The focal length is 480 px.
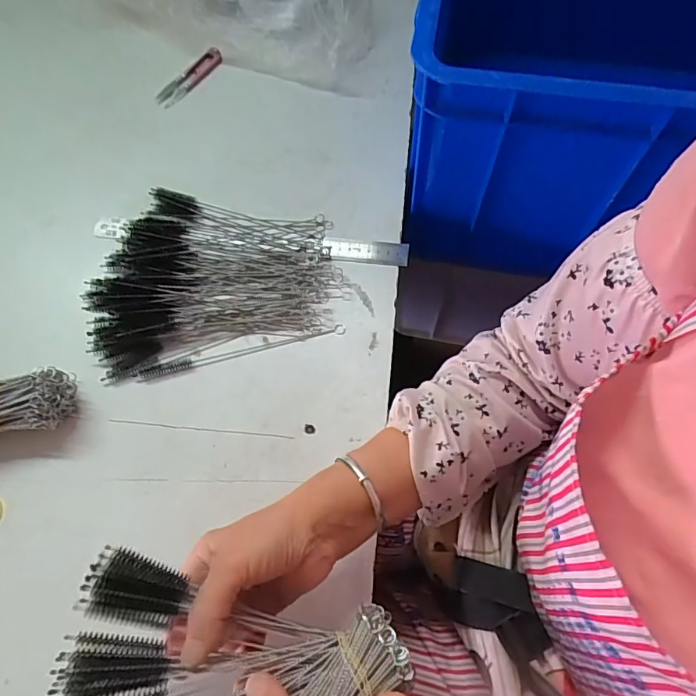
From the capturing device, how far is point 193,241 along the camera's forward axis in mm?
485

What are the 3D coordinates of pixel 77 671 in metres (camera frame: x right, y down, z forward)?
(-0.141, 0.169, 0.252)

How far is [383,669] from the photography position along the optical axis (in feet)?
0.97

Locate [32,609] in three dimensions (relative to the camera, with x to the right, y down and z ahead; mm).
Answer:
(-247, 205, 377)

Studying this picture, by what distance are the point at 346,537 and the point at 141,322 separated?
270 mm

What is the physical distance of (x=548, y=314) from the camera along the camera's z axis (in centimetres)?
30.7

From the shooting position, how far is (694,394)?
19.8cm

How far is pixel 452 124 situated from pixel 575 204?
0.469 feet

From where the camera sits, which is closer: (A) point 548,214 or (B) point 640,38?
(A) point 548,214

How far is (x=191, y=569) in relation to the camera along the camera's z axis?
0.31 metres

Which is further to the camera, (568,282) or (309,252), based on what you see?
(309,252)

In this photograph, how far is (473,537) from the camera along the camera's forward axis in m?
0.39

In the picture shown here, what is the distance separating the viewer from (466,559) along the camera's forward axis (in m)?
0.38

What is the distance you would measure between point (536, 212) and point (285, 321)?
264mm

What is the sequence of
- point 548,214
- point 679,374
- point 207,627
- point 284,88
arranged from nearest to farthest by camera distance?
1. point 679,374
2. point 207,627
3. point 548,214
4. point 284,88

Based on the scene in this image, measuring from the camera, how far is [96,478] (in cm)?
41.3

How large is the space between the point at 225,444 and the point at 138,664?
0.592 feet

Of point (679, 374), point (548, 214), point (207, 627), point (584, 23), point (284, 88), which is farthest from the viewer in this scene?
point (584, 23)

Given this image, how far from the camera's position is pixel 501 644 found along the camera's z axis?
34.3cm

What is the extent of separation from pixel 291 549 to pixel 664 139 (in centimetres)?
40.2

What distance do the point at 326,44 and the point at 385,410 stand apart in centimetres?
41.8

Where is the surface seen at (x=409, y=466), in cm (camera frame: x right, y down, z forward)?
(4.2, 8.1, 32.9)

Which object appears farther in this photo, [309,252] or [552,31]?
[552,31]
